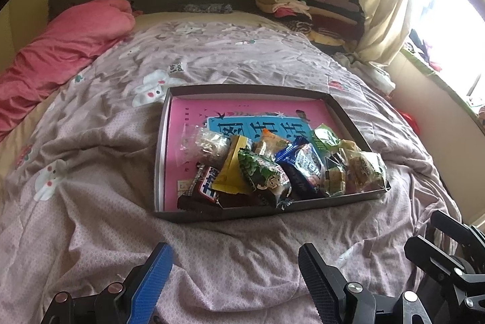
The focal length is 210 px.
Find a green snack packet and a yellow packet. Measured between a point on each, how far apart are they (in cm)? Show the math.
Green snack packet: at (264, 175), depth ≈ 19.0 cm
Yellow packet: at (229, 180), depth ≈ 19.5 cm
Offset across the image ≈ 3.3 cm
Depth offset = 19.5 − 19.0 = 0.5 cm
Distance = √(offset across the image² + depth offset²) = √(3.3² + 0.5²) = 3.3 cm
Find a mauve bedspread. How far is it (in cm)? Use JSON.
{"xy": [75, 224], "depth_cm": 17.0}
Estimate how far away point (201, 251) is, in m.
0.189
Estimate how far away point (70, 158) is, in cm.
22.3
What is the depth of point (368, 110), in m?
0.401
